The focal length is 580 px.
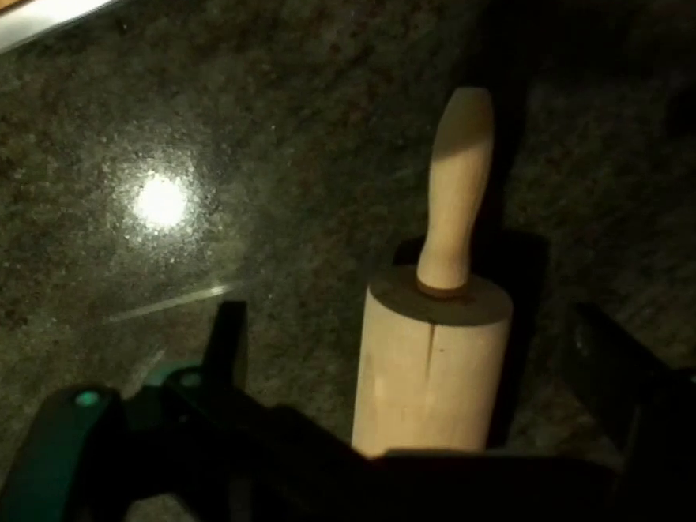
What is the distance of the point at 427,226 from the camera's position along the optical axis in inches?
11.21

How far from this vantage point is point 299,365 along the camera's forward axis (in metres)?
0.321

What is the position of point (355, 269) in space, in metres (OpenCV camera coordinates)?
(0.004, 0.004, 0.296)

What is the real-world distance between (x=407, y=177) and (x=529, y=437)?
16.1cm

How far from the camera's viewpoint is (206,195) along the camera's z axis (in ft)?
0.936

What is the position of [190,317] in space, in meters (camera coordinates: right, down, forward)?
(-0.087, 0.031, 0.314)

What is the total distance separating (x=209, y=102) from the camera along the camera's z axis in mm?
267

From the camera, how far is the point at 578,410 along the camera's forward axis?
31.8 centimetres

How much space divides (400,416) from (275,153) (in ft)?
0.439

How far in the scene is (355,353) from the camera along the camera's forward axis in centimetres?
31.5

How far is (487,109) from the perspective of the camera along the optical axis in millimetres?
252

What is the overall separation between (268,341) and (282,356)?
12 mm

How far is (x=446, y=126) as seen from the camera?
0.255m

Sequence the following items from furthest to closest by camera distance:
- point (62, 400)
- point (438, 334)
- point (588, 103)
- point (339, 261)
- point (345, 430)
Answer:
point (345, 430)
point (339, 261)
point (588, 103)
point (438, 334)
point (62, 400)

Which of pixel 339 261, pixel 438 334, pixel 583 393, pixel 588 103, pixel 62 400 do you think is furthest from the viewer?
pixel 339 261

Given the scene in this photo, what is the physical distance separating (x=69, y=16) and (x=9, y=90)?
54 mm

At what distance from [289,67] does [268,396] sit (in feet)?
0.594

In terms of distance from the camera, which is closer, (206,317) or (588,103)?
(588,103)

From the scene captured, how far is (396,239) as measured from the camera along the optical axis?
28.8 cm

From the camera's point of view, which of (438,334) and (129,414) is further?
(438,334)

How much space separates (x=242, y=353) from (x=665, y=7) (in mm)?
220

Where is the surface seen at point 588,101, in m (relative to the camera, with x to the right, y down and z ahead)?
(0.102, -0.068, 0.259)
